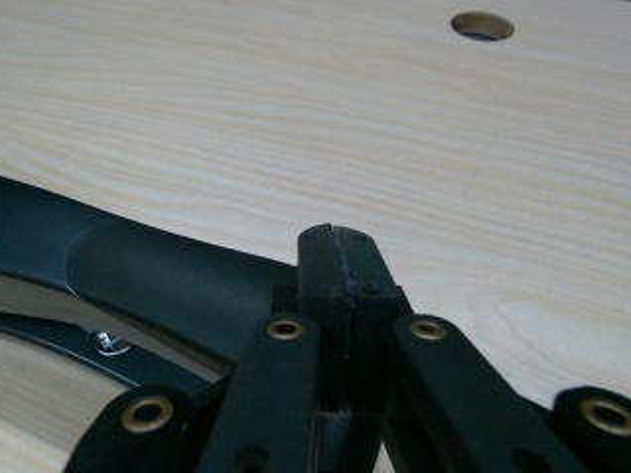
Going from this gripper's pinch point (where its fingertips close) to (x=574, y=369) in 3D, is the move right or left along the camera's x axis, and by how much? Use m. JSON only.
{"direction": "right", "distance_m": 0.102}

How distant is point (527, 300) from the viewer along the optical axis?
0.197 meters

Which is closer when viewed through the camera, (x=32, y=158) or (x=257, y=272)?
(x=257, y=272)

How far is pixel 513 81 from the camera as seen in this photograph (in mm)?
303

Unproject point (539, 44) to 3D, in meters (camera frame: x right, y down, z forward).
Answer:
(0.170, -0.146, 0.333)

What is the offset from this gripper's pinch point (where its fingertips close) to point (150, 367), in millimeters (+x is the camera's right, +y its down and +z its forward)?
(-66, 44, 47)

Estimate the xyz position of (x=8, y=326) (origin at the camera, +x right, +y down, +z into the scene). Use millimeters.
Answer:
(-126, 37, 168)

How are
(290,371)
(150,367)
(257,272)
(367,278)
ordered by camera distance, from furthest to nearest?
1. (150,367)
2. (257,272)
3. (367,278)
4. (290,371)

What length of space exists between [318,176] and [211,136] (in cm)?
7.5

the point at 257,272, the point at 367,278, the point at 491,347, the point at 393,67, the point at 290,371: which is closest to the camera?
the point at 290,371

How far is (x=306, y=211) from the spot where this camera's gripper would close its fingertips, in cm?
11.6

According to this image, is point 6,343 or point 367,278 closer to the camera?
point 367,278

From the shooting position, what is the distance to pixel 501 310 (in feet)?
0.635

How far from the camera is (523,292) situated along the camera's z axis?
0.199m

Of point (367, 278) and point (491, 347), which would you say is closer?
point (367, 278)

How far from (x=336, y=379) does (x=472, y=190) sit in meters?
0.184

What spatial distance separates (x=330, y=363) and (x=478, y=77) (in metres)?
0.285

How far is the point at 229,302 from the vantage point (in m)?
0.113

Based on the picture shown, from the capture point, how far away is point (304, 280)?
0.281 ft

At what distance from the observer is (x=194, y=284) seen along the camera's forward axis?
118 mm

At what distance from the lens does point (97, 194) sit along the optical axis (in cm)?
23.3

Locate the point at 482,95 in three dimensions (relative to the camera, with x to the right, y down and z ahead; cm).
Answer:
(11.1, -9.5, 29.3)

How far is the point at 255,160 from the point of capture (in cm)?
25.1

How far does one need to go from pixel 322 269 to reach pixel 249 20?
329 mm

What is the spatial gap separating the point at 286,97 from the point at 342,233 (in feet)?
0.641

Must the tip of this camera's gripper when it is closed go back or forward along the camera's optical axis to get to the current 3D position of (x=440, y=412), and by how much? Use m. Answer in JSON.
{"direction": "back", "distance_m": 0.056}
